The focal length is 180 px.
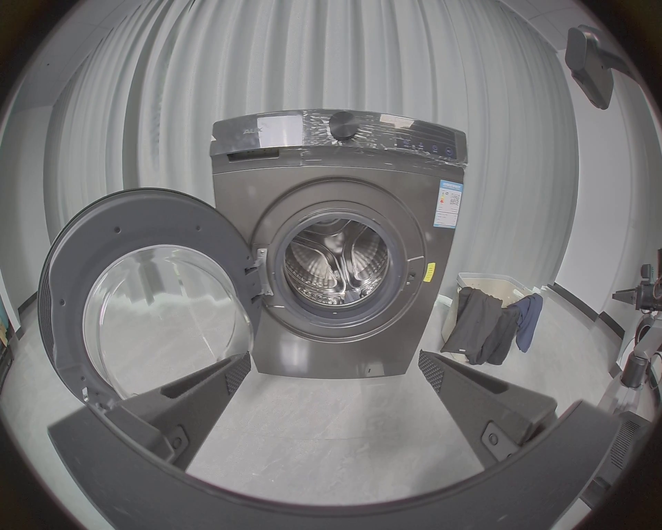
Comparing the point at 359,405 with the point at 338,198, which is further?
the point at 359,405

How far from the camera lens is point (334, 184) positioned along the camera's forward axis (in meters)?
0.359

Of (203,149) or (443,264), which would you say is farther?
(203,149)

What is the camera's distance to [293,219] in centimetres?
39.5

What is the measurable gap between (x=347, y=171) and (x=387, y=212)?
0.416 ft

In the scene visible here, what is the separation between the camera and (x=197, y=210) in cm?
24.9

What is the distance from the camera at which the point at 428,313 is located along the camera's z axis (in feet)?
1.616

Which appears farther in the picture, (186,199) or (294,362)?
(294,362)

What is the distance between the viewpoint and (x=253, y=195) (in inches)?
14.27

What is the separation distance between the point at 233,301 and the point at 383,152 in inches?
15.87

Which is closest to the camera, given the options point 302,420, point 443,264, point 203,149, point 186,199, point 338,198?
point 186,199

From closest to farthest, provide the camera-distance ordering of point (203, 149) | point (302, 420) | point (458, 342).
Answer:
point (302, 420) < point (458, 342) < point (203, 149)

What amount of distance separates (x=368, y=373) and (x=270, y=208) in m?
0.645

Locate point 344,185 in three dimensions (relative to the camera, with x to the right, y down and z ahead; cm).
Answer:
(2.9, -16.7, 36.0)

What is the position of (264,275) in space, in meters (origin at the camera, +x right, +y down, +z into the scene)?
(-0.170, 0.030, 0.449)

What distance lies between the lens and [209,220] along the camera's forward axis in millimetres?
273

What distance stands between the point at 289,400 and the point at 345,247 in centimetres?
62.1

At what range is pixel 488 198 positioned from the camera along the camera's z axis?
2.893 feet

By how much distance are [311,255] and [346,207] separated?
386 millimetres

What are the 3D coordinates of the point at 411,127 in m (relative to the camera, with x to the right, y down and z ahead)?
(0.172, -0.289, 0.301)

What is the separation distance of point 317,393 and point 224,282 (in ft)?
1.759

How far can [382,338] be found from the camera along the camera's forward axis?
0.528 meters

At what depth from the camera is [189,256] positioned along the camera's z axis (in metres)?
0.255
